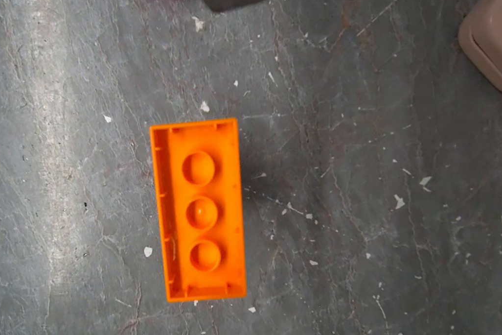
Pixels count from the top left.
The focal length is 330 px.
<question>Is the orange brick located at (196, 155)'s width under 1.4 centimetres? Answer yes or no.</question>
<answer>No</answer>
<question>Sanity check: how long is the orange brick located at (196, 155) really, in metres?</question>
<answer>It's 0.063 metres long.</answer>
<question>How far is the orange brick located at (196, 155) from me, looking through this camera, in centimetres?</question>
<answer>It's about 12.2 centimetres away.</answer>
